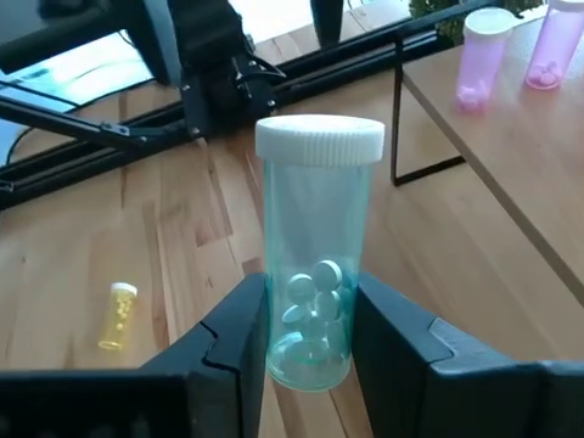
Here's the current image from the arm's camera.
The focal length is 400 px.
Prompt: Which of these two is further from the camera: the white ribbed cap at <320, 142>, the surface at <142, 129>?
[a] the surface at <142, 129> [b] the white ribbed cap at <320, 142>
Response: [a] the surface at <142, 129>

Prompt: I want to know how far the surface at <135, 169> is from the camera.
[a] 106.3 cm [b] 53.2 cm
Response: [b] 53.2 cm

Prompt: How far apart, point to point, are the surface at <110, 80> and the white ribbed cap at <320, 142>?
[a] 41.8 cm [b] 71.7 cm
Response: [b] 71.7 cm

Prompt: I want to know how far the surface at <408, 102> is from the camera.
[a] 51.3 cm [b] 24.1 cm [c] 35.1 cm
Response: [a] 51.3 cm

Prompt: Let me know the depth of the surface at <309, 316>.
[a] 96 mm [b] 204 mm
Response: [a] 96 mm

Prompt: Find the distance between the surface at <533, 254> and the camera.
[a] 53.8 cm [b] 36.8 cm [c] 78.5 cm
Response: [b] 36.8 cm

